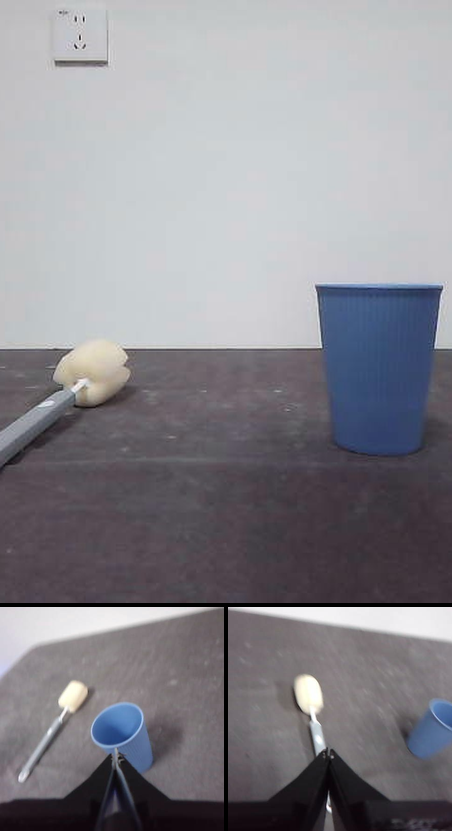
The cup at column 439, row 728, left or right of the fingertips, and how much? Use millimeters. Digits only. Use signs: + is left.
-192
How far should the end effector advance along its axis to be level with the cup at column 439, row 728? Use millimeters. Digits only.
250
